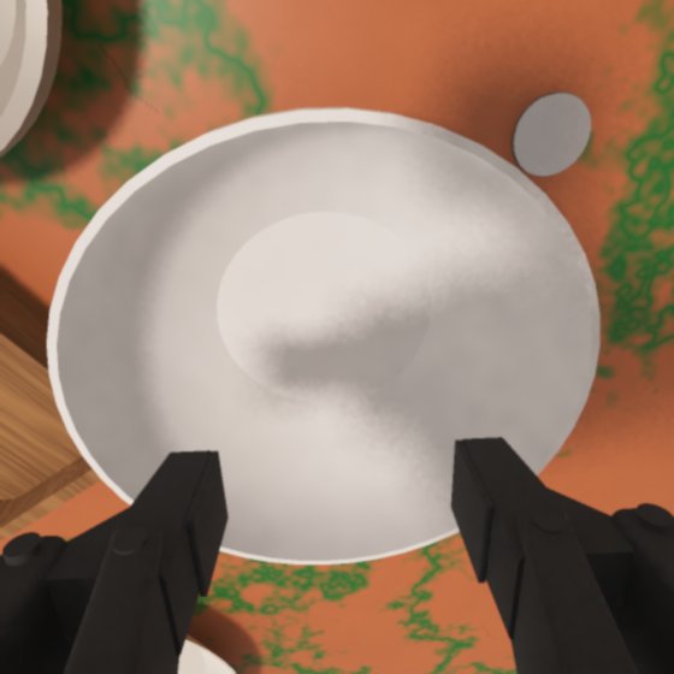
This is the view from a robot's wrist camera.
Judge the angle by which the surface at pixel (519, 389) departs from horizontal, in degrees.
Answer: 64 deg
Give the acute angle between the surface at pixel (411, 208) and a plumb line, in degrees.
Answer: 54 deg
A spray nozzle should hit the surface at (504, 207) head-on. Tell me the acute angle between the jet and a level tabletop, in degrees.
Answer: 24 deg
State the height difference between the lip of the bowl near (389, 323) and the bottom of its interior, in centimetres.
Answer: 4 cm
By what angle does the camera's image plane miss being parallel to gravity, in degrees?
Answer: 59 deg
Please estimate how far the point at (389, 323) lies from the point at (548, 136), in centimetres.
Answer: 7 cm
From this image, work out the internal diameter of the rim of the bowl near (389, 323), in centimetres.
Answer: 12 cm
